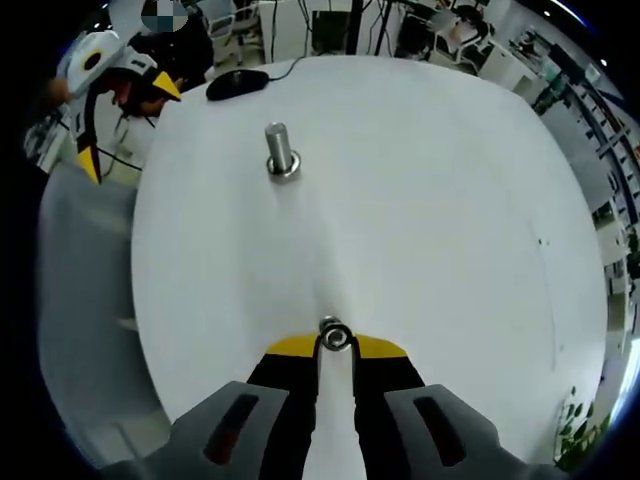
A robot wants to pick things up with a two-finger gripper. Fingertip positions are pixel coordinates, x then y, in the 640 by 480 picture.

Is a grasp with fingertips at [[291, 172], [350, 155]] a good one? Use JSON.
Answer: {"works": false, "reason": "misses"}

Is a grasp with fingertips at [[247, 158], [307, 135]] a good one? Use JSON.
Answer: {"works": true}

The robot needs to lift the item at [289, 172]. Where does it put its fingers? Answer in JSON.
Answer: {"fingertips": [[260, 158], [301, 148]]}

